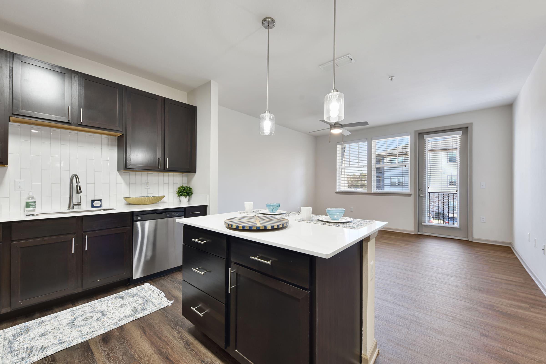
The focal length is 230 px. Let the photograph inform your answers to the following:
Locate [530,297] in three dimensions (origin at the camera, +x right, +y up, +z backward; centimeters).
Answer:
(267, -119, -237)

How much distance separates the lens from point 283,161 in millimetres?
5844

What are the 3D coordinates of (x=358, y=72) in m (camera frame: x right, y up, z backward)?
(1.12, 1.44, -3.00)

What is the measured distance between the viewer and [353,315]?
4.49ft

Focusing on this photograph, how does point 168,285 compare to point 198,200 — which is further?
point 198,200

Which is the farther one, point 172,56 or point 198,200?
point 198,200

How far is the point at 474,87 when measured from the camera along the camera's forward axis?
3471 mm

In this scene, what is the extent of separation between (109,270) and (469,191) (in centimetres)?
620

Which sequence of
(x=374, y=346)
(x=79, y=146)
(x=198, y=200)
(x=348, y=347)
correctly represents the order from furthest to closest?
(x=198, y=200)
(x=79, y=146)
(x=374, y=346)
(x=348, y=347)

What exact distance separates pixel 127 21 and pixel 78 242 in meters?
2.19

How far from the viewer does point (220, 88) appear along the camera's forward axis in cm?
357

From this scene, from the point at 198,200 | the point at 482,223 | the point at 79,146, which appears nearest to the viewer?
the point at 79,146

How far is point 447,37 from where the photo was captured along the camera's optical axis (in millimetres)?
2279

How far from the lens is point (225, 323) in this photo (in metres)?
1.46

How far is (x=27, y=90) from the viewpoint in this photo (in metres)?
2.18

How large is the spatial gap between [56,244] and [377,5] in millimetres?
3584

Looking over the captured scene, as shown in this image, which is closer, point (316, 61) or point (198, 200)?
point (316, 61)

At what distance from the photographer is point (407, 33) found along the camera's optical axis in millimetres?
2227

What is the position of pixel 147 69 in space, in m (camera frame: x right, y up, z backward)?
(-1.63, 1.47, -2.99)

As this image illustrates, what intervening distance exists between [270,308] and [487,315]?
217 centimetres

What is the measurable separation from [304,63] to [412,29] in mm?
1133

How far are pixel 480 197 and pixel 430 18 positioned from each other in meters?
4.10

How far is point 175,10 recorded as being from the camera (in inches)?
78.2
